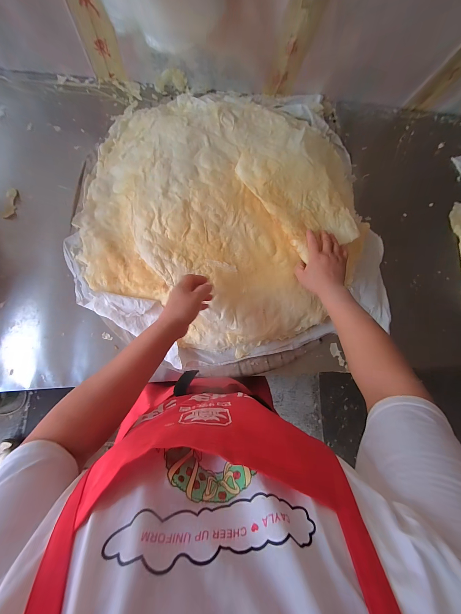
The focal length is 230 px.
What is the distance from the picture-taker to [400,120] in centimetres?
71.8

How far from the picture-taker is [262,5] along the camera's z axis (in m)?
0.47

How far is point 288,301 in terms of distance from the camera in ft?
1.83

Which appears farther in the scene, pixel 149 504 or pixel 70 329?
pixel 70 329

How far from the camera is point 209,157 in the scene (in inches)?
21.64

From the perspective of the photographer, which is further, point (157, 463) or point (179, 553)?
point (157, 463)

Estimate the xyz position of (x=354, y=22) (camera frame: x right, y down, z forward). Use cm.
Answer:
(28.5, -65.2, 52.6)

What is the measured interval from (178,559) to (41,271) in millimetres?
697

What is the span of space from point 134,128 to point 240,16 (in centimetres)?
32.2

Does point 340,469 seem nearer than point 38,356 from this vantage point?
Yes

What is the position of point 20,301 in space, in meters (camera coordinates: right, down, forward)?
(-0.521, -0.015, 0.570)

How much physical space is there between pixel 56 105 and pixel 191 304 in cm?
68.0

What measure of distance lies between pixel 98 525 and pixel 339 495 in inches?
7.42

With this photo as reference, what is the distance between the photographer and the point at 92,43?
1.754ft

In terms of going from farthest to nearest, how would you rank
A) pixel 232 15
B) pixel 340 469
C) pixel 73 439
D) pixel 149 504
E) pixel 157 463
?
pixel 232 15, pixel 73 439, pixel 340 469, pixel 157 463, pixel 149 504

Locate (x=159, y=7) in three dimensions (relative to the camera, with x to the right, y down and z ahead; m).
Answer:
(-0.131, -0.551, 0.422)

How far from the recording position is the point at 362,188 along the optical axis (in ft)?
2.22

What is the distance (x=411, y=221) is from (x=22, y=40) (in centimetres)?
108.6

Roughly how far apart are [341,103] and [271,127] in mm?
308

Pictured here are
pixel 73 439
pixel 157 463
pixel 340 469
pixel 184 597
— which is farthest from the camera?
pixel 73 439

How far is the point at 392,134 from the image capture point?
2.350 feet

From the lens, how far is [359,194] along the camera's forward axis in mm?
675

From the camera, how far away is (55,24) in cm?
54.1
